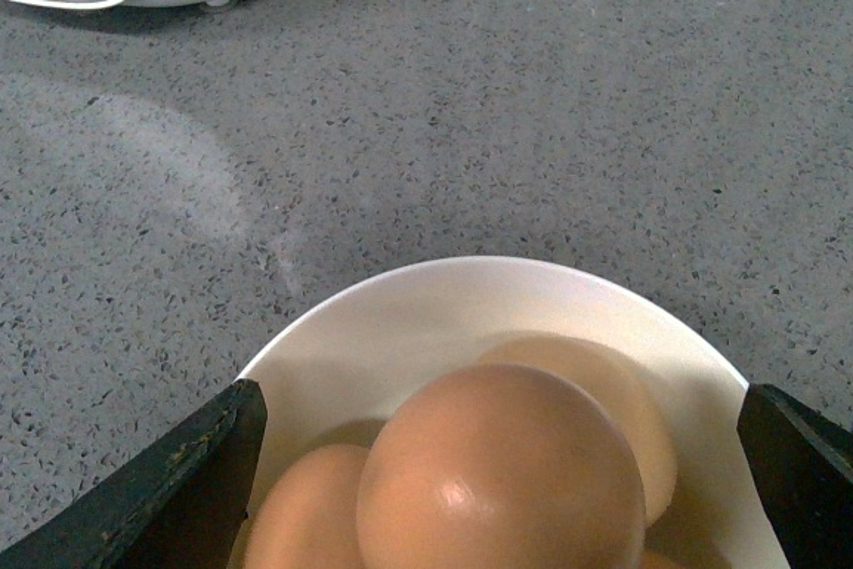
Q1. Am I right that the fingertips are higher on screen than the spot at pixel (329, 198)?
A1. no

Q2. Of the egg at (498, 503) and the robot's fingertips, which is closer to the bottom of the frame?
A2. the egg at (498, 503)

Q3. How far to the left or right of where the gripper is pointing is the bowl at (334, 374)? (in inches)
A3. left: 1.3

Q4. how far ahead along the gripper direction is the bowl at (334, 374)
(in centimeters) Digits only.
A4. 2.7

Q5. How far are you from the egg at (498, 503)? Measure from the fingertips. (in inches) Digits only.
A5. 1.0

